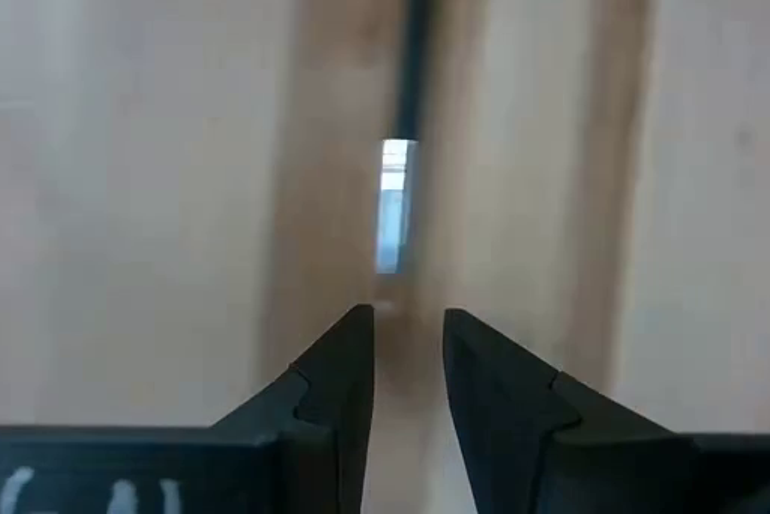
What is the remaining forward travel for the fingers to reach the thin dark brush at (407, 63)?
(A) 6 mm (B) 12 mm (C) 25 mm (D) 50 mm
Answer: C
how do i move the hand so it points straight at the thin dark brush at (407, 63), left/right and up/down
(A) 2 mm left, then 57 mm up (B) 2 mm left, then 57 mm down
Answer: A
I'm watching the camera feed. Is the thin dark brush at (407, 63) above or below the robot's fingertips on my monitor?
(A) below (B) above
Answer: B
